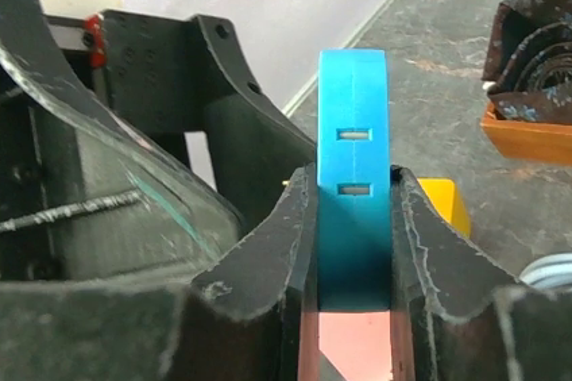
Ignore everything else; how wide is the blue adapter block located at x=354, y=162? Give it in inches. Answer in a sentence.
The span of the blue adapter block located at x=354, y=162 from edge to edge is 0.6 in.
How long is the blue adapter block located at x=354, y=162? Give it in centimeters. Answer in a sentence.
In real life, the blue adapter block located at x=354, y=162 is about 6.0 cm long.
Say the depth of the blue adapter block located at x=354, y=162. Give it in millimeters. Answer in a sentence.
From the lens, the blue adapter block located at x=354, y=162 is about 131 mm away.
